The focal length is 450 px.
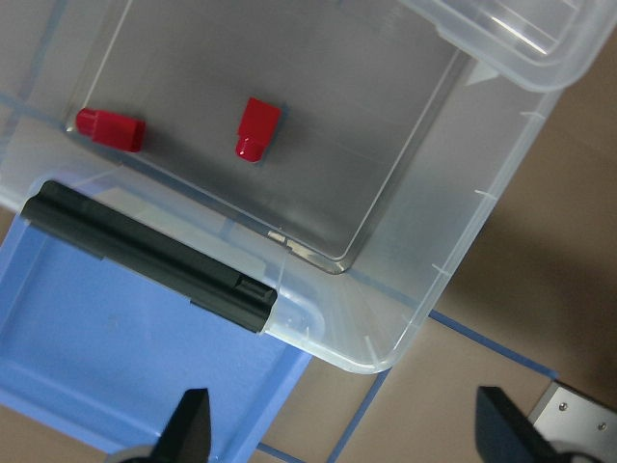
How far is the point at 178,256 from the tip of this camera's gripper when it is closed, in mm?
195

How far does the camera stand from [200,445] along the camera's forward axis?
133 millimetres

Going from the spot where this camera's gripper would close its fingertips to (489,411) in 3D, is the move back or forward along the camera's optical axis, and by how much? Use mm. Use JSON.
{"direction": "back", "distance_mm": 26}

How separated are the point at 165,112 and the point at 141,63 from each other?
0.051 metres

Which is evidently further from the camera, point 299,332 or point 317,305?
point 317,305

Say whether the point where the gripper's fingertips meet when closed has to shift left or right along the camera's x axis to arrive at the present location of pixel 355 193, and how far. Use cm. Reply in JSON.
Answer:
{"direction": "right", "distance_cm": 3.4}

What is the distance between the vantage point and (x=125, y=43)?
435mm

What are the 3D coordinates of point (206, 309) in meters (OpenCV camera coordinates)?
(-0.077, 0.057, 0.326)

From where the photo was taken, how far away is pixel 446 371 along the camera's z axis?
0.530 m

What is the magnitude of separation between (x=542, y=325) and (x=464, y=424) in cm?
15.3

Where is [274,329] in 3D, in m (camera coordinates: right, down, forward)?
(-0.028, 0.072, 0.328)

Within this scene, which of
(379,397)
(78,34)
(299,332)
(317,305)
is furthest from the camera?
(379,397)

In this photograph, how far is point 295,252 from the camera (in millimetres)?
488

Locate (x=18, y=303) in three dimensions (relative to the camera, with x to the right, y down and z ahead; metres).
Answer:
(-0.322, 0.079, 0.487)

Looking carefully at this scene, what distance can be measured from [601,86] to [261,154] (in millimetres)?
368

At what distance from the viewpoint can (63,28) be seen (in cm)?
43.0

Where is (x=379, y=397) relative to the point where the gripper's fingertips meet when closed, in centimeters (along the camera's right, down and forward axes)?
(6.8, 14.1, 37.2)

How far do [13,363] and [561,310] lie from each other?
0.631m

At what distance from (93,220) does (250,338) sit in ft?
0.820

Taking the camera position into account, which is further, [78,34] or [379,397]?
[379,397]

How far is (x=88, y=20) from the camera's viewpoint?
1.410 feet

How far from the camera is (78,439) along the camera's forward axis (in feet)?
1.623

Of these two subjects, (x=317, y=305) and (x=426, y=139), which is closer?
(x=317, y=305)

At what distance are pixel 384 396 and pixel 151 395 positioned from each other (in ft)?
0.892

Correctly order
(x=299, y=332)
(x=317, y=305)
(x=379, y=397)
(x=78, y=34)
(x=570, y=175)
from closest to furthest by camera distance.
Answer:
(x=299, y=332) → (x=317, y=305) → (x=78, y=34) → (x=570, y=175) → (x=379, y=397)

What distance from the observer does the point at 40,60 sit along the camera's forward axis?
43.4 centimetres

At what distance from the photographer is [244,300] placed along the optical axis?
322 mm
